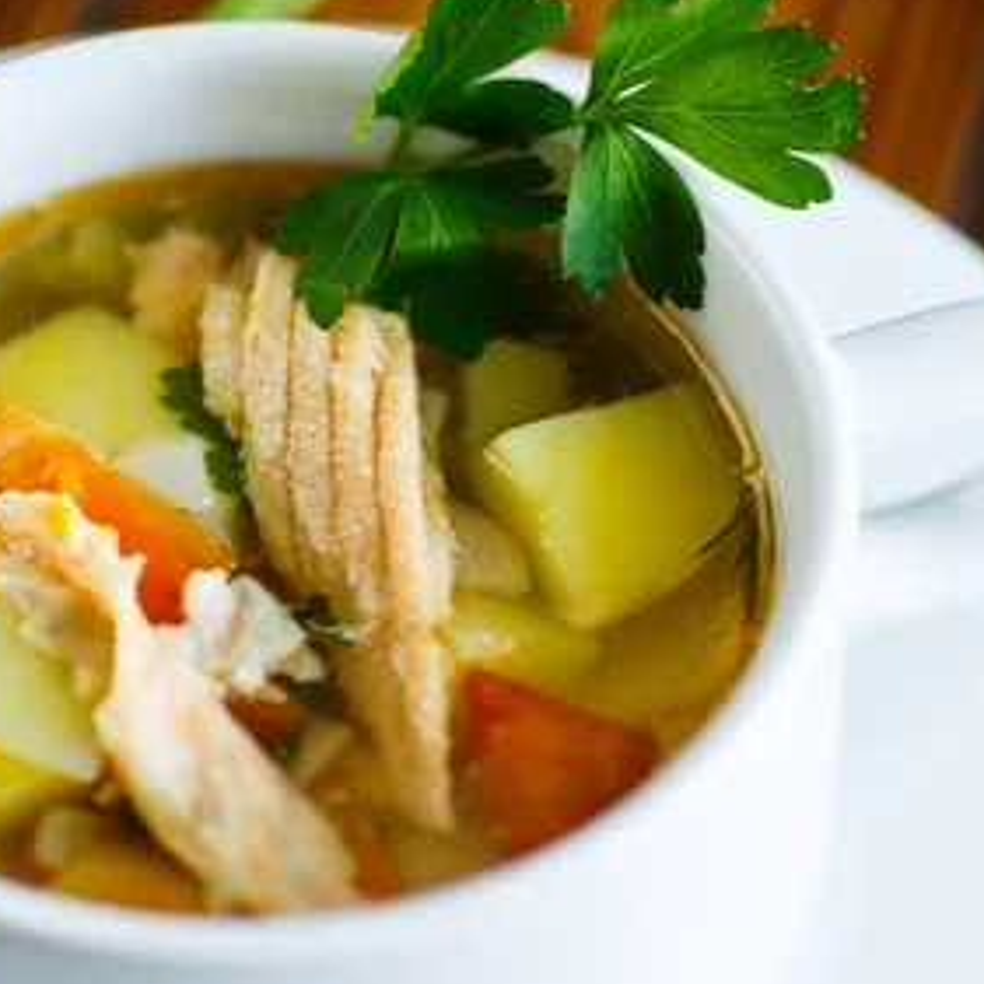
the yellow vegetable piece at (x=614, y=499) - width: 0.019 m.
3D distance between the orange vegetable piece at (x=92, y=488) and the fish piece at (x=355, y=509): 0.025 m.
the bowl rim at (x=134, y=926) or the orange vegetable piece at (x=92, y=488) in front: The bowl rim.
